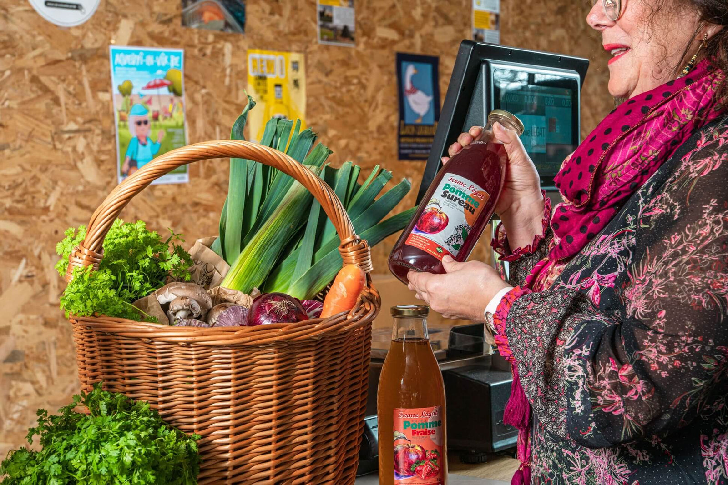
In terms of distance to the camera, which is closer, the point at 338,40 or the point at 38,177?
the point at 38,177

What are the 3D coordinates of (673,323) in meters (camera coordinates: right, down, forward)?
(0.29, 0.08, 0.64)

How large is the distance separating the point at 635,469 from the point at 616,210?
293 millimetres

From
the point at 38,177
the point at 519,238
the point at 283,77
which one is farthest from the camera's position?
the point at 283,77

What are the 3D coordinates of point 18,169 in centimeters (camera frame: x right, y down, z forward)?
(-109, -23, 213)

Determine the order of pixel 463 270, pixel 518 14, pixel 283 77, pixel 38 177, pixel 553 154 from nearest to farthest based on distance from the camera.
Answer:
1. pixel 463 270
2. pixel 553 154
3. pixel 38 177
4. pixel 283 77
5. pixel 518 14

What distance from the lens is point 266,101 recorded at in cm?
267

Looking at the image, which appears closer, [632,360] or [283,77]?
[632,360]

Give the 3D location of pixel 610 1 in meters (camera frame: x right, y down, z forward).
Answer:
(0.30, -0.29, 0.82)

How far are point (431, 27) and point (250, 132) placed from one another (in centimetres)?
113

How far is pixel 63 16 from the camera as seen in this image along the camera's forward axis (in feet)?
7.18

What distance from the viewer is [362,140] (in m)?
2.98

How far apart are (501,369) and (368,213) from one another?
377 mm

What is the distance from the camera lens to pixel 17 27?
211 centimetres

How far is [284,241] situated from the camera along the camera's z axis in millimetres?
1174

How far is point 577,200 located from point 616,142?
86 mm

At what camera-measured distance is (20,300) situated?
217 centimetres

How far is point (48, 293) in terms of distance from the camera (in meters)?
2.22

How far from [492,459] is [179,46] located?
6.17ft

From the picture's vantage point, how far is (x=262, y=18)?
8.68 ft

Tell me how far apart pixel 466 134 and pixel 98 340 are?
2.06ft

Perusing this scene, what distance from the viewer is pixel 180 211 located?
98.6 inches

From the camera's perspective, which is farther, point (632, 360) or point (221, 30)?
point (221, 30)
